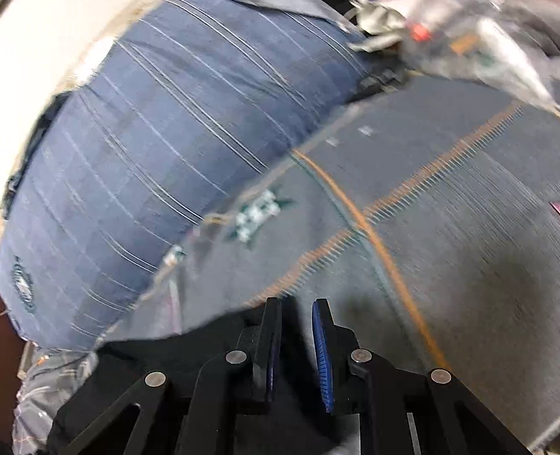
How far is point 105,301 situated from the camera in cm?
51.4

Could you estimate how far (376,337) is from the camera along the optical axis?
14.1cm

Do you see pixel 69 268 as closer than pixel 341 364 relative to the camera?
No

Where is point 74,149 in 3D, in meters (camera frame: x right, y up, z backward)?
(-0.448, 0.174, -0.429)

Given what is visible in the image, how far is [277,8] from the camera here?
0.378 metres

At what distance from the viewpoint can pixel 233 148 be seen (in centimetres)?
45.1

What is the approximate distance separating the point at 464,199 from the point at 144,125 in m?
0.505

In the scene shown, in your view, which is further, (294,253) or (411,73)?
(411,73)

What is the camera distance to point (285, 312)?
194 mm

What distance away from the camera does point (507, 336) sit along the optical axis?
0.309 feet

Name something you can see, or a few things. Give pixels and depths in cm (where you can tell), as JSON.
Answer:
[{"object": "big blue checked pillow", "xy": [147, 164], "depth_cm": 44.7}, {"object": "bedspread", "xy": [479, 241], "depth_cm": 13.2}, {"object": "pants", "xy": [165, 371]}]

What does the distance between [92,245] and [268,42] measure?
54.7cm

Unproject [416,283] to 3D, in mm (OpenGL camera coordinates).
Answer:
(84, -34, -145)

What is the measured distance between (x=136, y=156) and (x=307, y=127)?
33.1cm

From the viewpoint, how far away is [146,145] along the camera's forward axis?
1.439ft

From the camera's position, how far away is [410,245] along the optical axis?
0.532 ft

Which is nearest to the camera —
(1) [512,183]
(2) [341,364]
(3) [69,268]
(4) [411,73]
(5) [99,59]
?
(2) [341,364]

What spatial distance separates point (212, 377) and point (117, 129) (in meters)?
0.527
